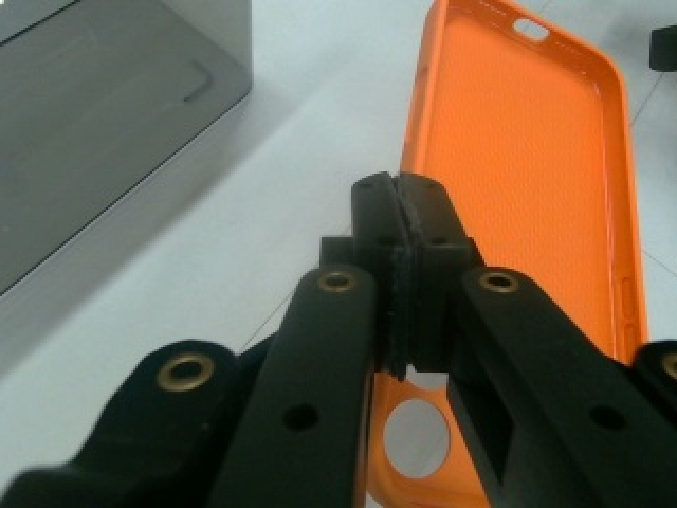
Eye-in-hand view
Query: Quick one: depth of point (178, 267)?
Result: 8.4 inches
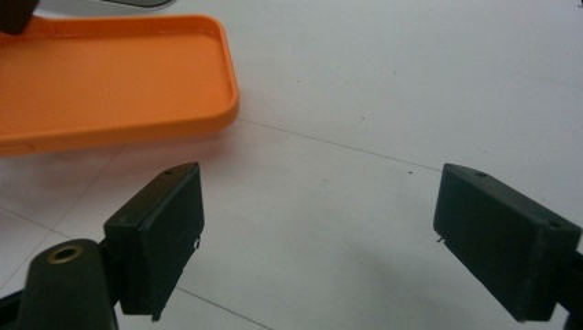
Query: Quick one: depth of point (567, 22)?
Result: 8.4 inches
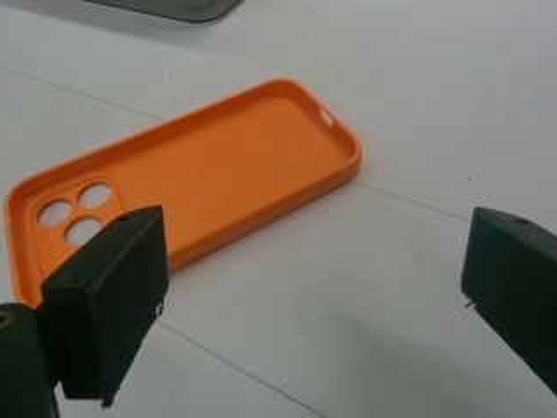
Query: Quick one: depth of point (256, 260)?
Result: 6.1 inches
